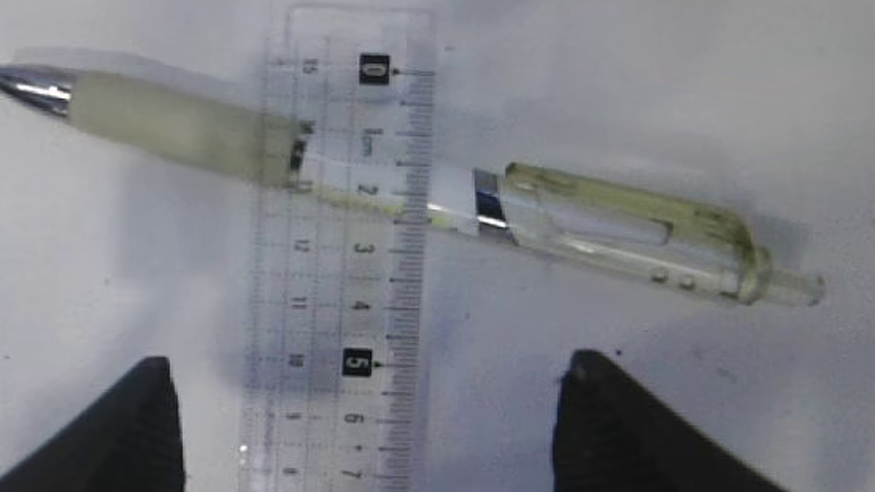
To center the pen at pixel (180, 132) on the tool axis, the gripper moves 0.031 meters to the left and 0.030 meters up.
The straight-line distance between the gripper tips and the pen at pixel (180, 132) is 0.052 meters.
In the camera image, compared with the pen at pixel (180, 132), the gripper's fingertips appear lower.
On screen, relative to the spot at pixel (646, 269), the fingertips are lower.
